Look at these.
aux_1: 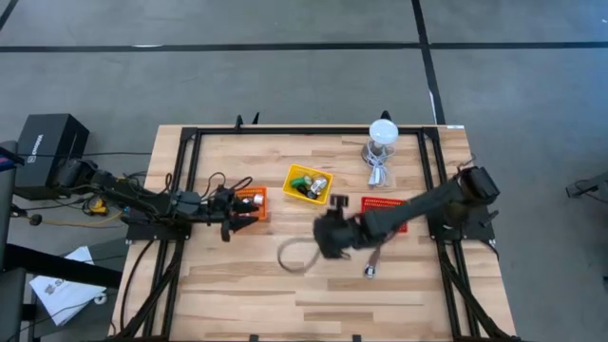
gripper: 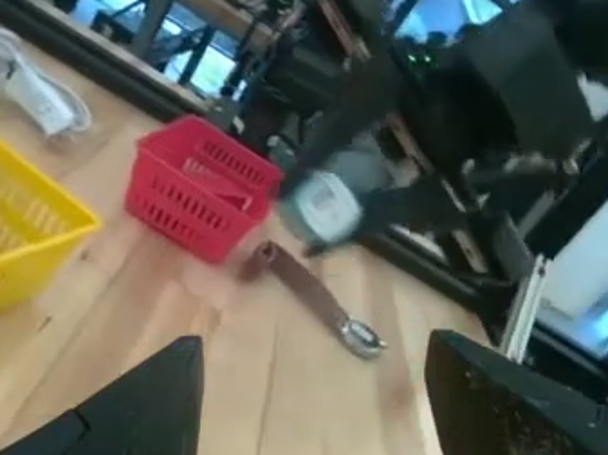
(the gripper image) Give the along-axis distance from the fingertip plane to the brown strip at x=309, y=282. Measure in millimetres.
About 380 millimetres.
